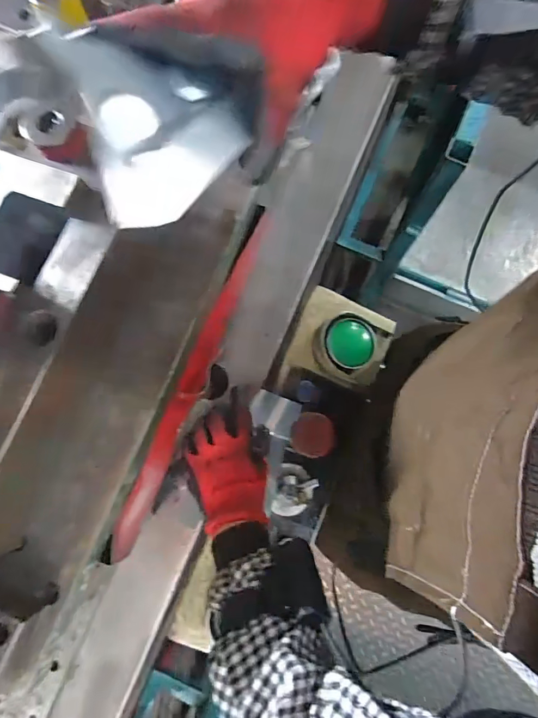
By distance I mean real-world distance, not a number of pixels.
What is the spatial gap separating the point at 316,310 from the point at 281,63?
0.37 metres

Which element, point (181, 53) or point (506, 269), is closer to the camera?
point (181, 53)

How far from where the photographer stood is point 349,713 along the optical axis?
0.26m

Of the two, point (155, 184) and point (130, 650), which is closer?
point (155, 184)

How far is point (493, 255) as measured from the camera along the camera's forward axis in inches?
45.82

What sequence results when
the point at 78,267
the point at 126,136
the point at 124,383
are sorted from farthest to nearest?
the point at 124,383, the point at 78,267, the point at 126,136

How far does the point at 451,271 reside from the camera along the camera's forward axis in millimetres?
1050

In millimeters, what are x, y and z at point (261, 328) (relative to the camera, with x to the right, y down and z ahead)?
(-11, -43, 592)

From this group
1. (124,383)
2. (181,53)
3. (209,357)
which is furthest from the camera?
(209,357)

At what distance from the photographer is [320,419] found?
58.0 centimetres

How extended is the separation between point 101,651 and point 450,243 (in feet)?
3.46

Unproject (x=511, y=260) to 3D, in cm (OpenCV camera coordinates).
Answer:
(65.4, -26.5, 115.1)

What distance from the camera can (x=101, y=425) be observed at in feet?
1.38

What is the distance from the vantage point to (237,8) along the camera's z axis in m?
0.24

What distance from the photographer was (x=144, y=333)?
44.4 cm

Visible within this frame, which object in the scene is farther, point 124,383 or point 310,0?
point 124,383

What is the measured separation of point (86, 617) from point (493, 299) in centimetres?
116.0

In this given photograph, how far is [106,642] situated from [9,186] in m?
0.52

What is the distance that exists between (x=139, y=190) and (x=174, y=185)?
0.02 meters

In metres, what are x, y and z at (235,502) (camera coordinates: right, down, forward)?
(-0.036, 0.154, 0.457)

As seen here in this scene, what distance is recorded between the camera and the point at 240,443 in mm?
491

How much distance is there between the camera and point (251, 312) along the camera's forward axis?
1.927 ft

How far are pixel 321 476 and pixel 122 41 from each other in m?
0.49
